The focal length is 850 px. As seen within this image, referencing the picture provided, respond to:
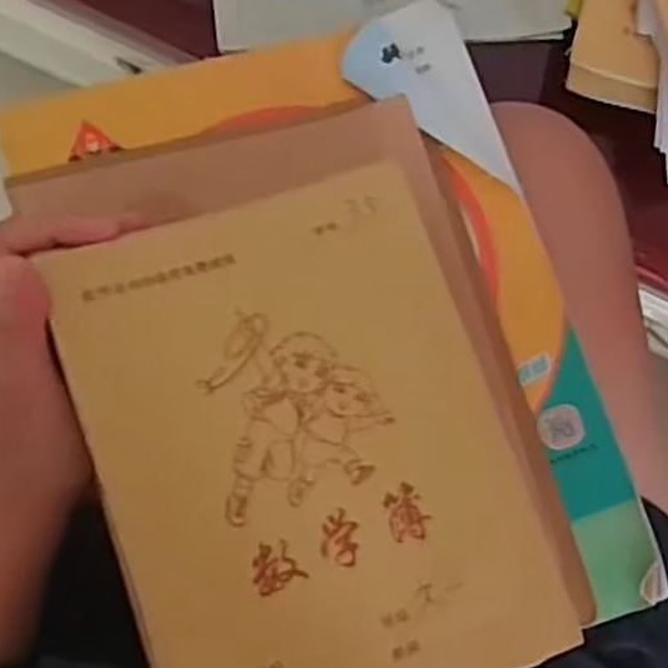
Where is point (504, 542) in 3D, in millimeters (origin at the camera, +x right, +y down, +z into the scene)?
(67, 82, 322)

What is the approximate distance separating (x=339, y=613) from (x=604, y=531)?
11.5 cm

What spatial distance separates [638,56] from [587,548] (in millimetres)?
292

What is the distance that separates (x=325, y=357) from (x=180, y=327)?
0.057 metres

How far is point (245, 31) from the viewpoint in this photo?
0.528m

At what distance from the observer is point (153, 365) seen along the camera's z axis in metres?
0.342

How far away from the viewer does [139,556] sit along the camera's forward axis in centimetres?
33.4

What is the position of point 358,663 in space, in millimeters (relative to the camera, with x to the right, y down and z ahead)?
(10, 127, 323)

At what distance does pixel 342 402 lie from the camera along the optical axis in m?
0.344

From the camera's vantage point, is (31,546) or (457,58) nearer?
(31,546)

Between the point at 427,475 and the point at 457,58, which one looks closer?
the point at 427,475

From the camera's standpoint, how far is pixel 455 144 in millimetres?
386

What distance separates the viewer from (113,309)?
0.343 metres

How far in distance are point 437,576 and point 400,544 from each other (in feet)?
0.062

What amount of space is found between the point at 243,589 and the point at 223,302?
112mm

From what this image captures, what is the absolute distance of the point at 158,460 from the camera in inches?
13.23

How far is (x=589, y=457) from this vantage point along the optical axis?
0.350m

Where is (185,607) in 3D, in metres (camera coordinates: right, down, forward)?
(-0.054, 0.103, 0.328)

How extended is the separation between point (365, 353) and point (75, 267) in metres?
0.113

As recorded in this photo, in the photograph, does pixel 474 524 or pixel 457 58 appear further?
pixel 457 58

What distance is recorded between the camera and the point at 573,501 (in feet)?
1.147
